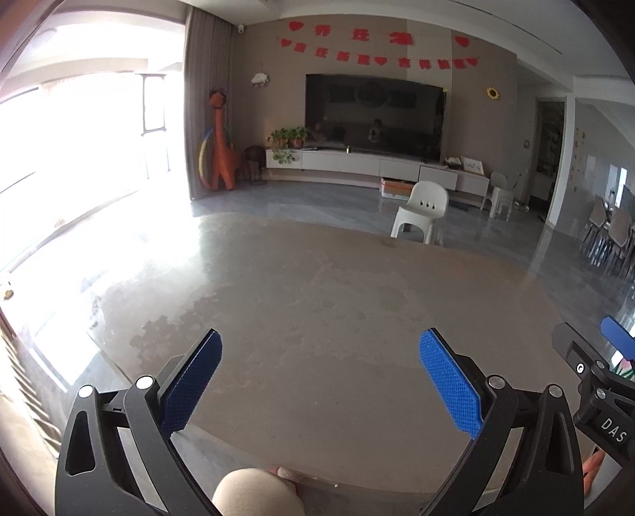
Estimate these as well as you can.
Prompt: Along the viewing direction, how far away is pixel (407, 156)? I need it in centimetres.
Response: approx. 244 centimeters

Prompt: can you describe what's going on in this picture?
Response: it's a wide fisheye view of a bright living room, looking over a bare, smooth tabletop with two dark gripper jaws with blue pads in front. across the room there's a big tv above a white cabinet, with red hearts and bunting on the wall and an orange giraffe-like figure by the curtain. a white plastic chair stands on the shiny grey floor.

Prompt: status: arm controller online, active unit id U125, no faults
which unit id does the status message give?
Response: U125

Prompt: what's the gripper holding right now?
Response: nothing, the jaws are open and empty

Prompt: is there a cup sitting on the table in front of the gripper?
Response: no, the tabletop is bare

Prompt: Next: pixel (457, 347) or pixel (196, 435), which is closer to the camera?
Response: pixel (196, 435)

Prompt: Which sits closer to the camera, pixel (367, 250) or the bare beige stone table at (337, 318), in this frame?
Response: the bare beige stone table at (337, 318)

